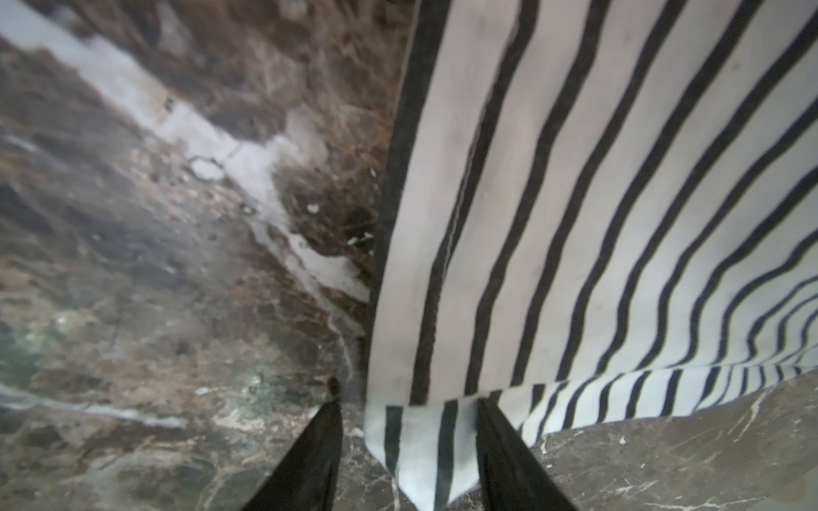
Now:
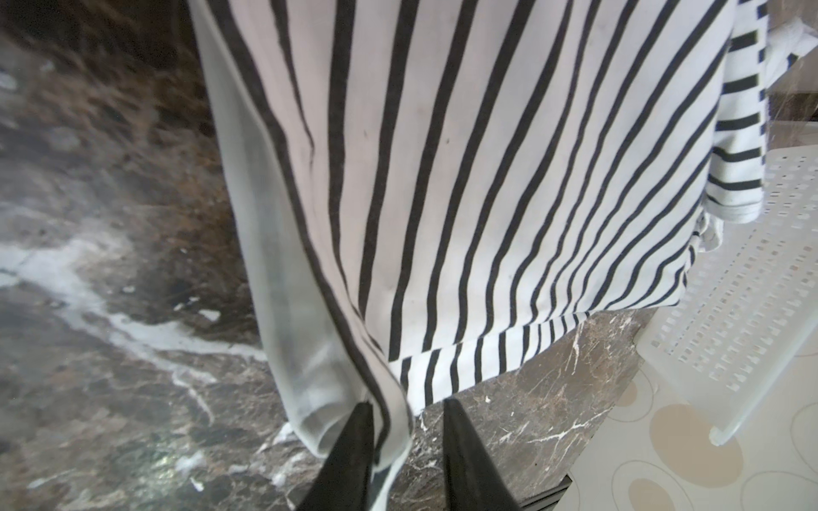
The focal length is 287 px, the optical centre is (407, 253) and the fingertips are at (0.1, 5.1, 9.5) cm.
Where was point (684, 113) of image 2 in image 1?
out of view
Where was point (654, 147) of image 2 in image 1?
out of view
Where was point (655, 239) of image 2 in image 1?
out of view
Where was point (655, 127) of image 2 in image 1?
out of view
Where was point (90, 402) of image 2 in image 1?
[255, 324]
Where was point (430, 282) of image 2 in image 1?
[627, 283]
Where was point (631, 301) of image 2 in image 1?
out of view
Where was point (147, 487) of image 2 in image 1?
[282, 425]
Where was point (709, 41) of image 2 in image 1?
out of view
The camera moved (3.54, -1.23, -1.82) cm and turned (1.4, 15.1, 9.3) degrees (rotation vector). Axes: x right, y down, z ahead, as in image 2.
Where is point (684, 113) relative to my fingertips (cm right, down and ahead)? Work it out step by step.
Same point in image 1: out of view, so can't triangulate
Depth: about 13.8 cm
Right of the camera: about 13.3 cm
Down from the camera: about -6.3 cm
Offset = (right, down, depth) - fingertips = (13.3, -6.3, 13.8) - (0.1, 5.1, 9.5) = (13.2, -11.4, 4.3) cm
Is that point where the fingertips would close? no
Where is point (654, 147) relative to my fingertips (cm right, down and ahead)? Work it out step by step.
Same point in image 1: out of view, so can't triangulate
Depth: about 14.6 cm
Right of the camera: about 12.6 cm
Down from the camera: about -5.0 cm
Offset = (right, down, depth) - fingertips = (12.6, -5.0, 14.6) - (0.1, 5.1, 9.5) = (12.5, -10.1, 5.1) cm
Is that point where the fingertips would close? no
